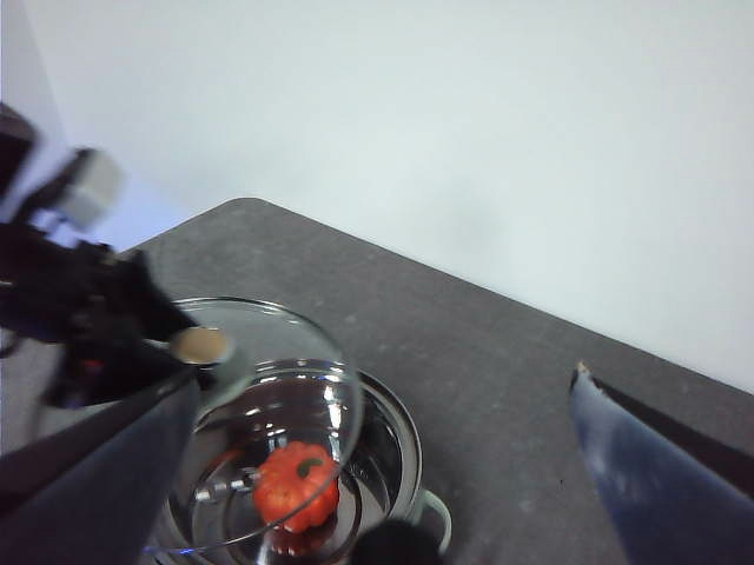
Q1. I need the distance between the fingertips and the pumpkin @ (x=297, y=484). (Unit: inches) Roughly is fine. Leave out the unit.
A1. 16

